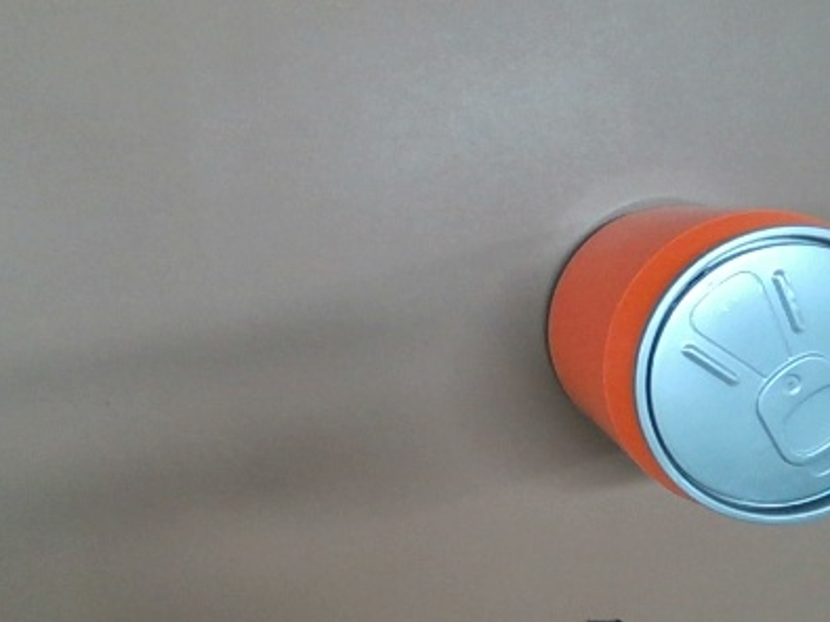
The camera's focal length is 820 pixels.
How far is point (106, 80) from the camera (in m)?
0.601
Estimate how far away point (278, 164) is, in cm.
61.2
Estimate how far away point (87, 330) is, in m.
0.634
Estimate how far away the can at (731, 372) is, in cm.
43.6
